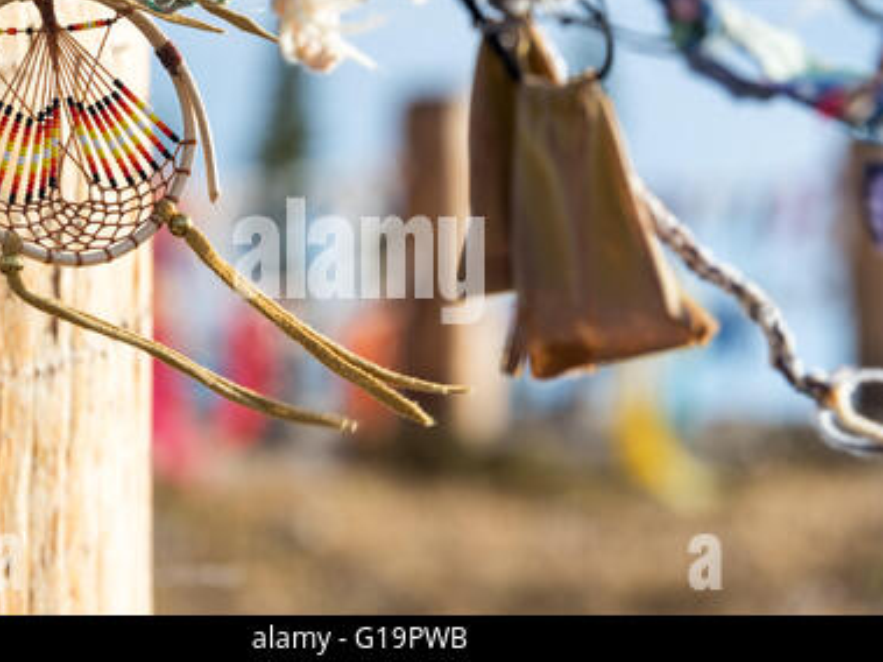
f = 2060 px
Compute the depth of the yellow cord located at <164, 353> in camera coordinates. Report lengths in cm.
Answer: around 62 cm
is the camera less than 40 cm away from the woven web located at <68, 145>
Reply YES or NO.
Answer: NO
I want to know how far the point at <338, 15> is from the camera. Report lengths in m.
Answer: around 0.60 m
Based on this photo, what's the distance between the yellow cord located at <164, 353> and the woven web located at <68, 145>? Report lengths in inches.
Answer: around 4 in
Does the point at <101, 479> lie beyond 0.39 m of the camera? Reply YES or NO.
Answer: YES
